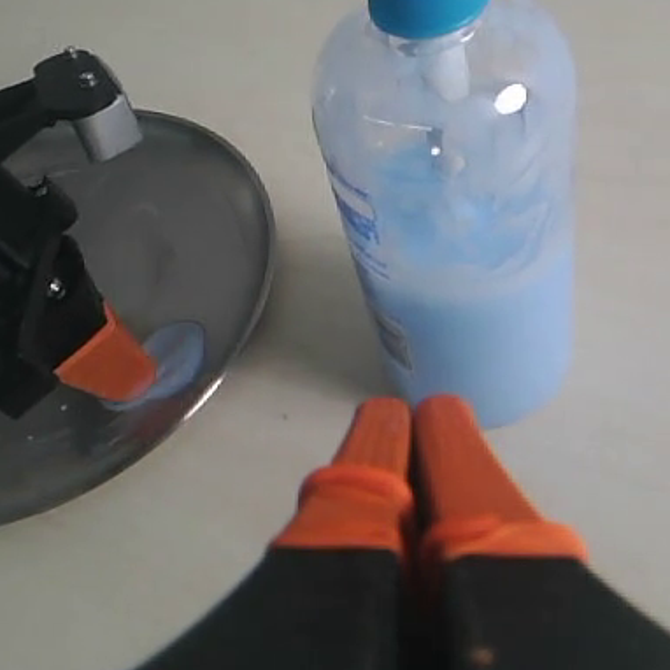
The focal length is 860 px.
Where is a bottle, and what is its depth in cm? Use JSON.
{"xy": [448, 188], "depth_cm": 26.3}
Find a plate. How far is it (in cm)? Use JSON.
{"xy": [213, 206], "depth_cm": 48.2}
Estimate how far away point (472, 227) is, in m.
0.275
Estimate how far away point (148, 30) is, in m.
0.608
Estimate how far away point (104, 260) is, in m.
0.476
